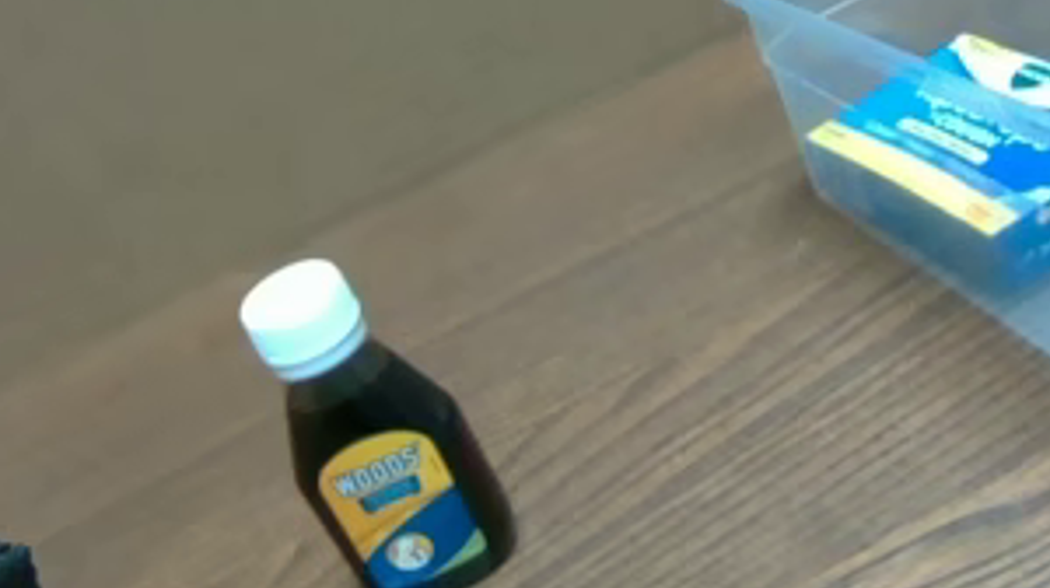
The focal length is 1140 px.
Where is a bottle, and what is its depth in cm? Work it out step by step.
Position in the image: (400, 484)
Opposite edges: (295, 471), (442, 390)
Span in pixels = √((442 - 295)² + (471 - 390)²) = 168 px
True span ≈ 4.8 cm
Depth = focal length × true span / span in pixels = 1140 × 4.8 / 168 = 32.6 cm
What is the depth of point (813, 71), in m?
0.398
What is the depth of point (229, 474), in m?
0.451
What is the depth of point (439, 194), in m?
0.605
